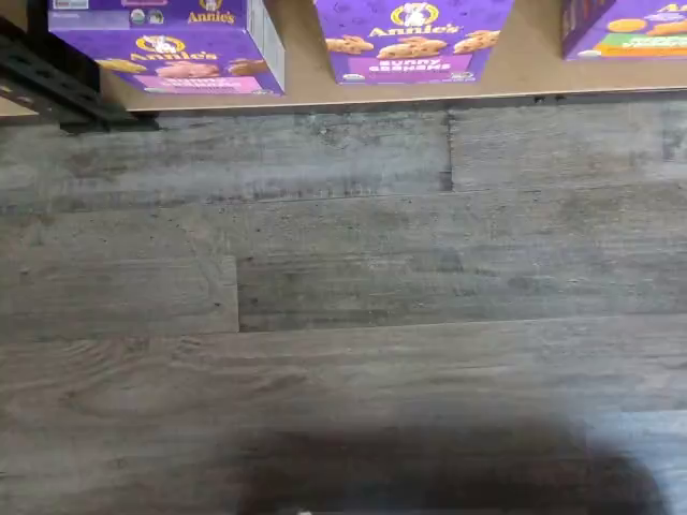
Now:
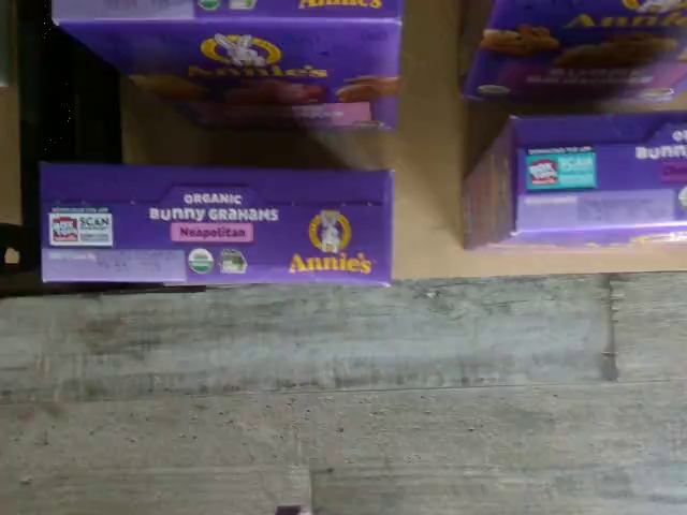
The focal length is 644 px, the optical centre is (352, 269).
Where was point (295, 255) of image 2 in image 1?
[191, 10]
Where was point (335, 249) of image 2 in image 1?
[213, 6]
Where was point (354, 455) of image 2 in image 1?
[268, 248]
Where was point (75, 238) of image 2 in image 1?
[67, 2]
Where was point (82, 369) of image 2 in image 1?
[67, 189]
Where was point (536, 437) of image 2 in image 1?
[396, 231]
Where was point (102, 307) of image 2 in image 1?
[82, 143]
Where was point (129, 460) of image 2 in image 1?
[102, 255]
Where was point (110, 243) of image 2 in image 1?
[86, 4]
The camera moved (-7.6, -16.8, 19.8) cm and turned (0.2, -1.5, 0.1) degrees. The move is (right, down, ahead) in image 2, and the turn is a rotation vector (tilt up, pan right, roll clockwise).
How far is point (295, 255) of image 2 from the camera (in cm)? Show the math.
In image 1: (191, 10)
Lens distortion: small
Without the rotation = (191, 10) rotated by (-0.2, 1.5, -0.1) degrees = (209, 14)
Parallax in y = 14 - 255 = -241 px
Pixels from centre = 14 - 269 = -255 px
Depth = (focal length * move down - pixels from centre * move ahead) / parallax = (644 * (-16.8) - (-255) * 19.8) / (-241) = (-10819.2 - (-5049)) / (-241) = -5770.2 / (-241) = 23.9 cm
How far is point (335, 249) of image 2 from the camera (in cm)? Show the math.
In image 1: (213, 6)
Lens distortion: small
Without the rotation = (213, 6) rotated by (-0.2, 1.5, -0.1) degrees = (230, 10)
Parallax in y = 10 - 249 = -239 px
Pixels from centre = 10 - 269 = -259 px
Depth = (focal length * move down - pixels from centre * move ahead) / parallax = (644 * (-16.8) - (-259) * 19.8) / (-239) = (-10819.2 - (-5128.2)) / (-239) = -5691 / (-239) = 23.8 cm
